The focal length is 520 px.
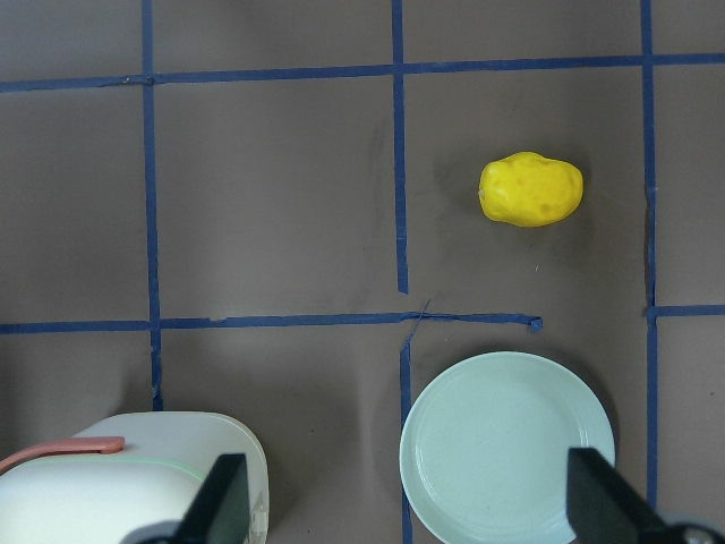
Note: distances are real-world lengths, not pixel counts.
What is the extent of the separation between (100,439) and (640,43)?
0.576 meters

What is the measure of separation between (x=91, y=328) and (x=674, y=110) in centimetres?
60.4

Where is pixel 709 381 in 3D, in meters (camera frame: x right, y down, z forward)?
(0.329, 0.109, 0.504)

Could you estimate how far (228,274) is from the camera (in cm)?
51.2

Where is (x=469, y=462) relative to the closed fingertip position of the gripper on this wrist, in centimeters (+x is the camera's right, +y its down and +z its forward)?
(8.5, 12.7, 34.3)

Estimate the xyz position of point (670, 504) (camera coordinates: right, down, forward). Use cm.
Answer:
(29.4, 23.2, 51.0)

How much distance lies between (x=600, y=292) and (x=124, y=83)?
1.654 feet

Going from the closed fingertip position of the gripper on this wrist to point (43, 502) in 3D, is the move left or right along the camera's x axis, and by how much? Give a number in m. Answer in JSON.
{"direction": "left", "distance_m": 0.224}

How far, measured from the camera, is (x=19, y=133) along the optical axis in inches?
20.11

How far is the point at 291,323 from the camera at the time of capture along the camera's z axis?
512 mm

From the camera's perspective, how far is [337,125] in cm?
50.4

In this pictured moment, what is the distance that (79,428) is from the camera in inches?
20.53

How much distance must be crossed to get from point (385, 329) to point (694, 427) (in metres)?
0.315

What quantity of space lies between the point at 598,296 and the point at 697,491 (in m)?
0.216

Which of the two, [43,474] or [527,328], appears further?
[527,328]

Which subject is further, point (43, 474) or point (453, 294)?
point (453, 294)

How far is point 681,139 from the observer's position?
49.7cm

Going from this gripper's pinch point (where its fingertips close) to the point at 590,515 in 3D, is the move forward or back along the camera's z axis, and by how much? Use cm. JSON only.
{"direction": "back", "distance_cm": 2.9}

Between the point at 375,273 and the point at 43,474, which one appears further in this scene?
the point at 375,273

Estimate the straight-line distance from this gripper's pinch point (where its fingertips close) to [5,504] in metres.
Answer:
0.323

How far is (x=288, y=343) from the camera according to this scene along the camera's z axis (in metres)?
0.513

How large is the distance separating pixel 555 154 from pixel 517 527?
359mm

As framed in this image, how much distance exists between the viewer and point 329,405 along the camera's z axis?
1.686ft

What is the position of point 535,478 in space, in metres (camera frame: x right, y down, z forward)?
(0.160, 0.202, 0.503)

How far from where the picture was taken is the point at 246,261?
0.511 metres
